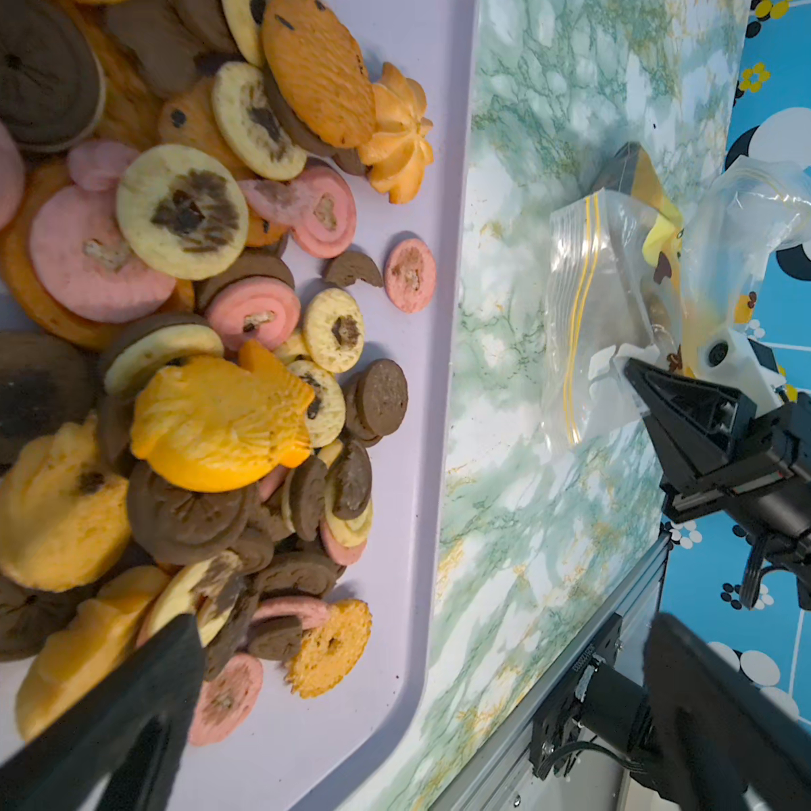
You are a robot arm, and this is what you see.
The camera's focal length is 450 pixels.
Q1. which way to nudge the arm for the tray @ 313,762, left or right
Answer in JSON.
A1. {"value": "left"}

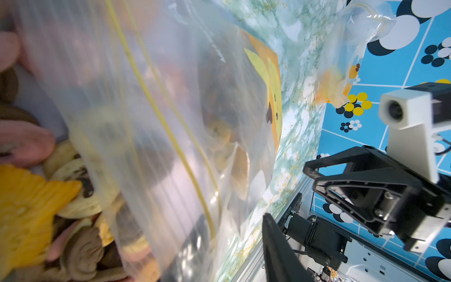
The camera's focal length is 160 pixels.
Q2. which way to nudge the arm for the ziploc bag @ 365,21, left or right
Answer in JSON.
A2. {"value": "right"}

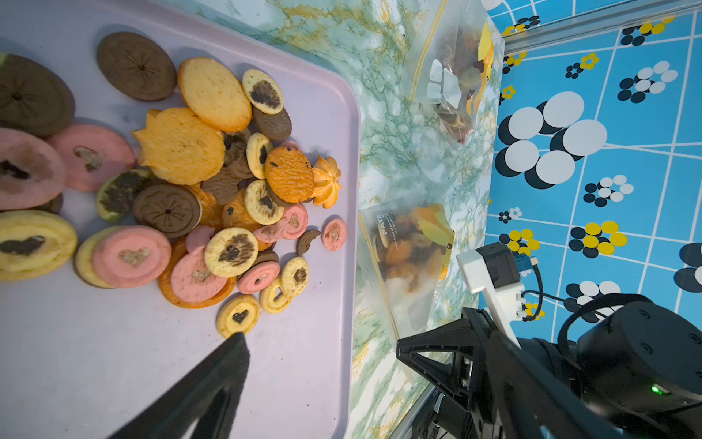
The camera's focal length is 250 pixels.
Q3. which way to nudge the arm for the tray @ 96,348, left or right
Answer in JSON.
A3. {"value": "left"}

